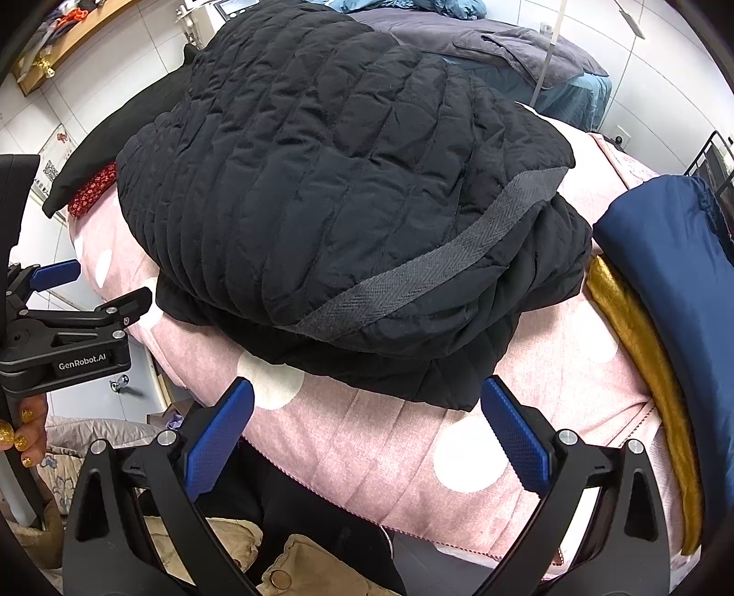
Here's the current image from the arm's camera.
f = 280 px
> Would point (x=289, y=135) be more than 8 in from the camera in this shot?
no
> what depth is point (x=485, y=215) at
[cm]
10.5 cm
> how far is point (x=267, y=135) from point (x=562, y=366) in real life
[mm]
287 mm
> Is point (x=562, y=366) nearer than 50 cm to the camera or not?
yes
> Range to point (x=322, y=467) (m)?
0.191 m
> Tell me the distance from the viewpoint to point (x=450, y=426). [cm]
19.8 cm
